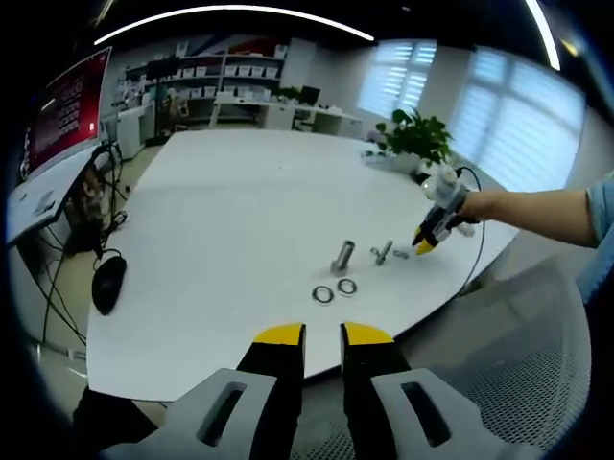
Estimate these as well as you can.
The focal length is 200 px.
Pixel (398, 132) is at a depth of 90.7 centimeters.
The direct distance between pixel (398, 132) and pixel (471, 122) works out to 209.1 centimeters.
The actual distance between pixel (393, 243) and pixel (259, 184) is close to 39.2 centimeters.
